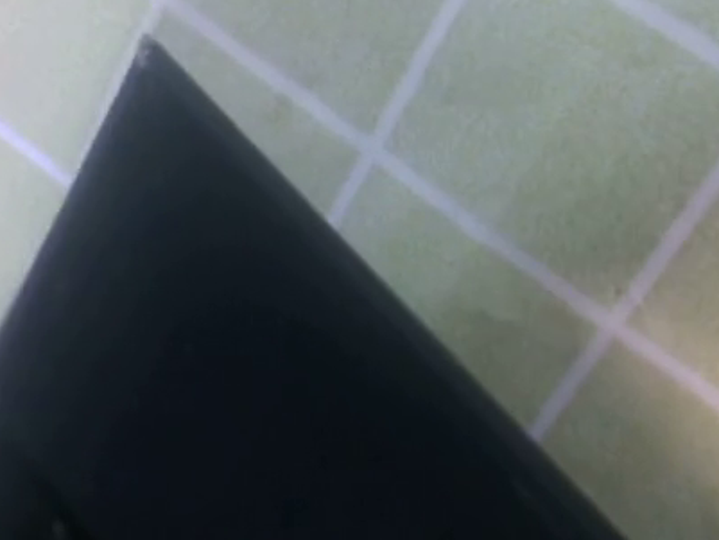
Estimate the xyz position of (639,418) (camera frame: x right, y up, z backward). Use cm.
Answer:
(4.2, -2.2, -16.1)

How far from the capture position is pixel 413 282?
0.578 ft

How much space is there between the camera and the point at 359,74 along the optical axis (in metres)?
0.18

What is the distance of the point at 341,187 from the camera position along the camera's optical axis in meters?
0.18

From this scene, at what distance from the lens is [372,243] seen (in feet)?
0.59

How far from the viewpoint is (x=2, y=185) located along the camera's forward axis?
0.21 m

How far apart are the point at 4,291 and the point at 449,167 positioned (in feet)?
0.32

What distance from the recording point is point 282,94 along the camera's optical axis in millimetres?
184

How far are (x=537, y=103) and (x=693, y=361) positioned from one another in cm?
4.5

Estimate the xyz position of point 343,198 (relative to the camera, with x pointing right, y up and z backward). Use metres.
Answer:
(-0.003, 0.012, -0.180)

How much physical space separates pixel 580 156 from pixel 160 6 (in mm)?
79

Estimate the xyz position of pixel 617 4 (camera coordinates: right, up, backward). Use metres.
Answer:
(0.037, 0.038, -0.158)

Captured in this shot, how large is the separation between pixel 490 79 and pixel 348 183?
2.9cm

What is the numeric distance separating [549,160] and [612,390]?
0.04 meters

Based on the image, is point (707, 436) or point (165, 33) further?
point (165, 33)

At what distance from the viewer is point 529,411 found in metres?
0.17

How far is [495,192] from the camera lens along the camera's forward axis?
16.9 cm

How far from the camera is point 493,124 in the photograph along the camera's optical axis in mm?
168
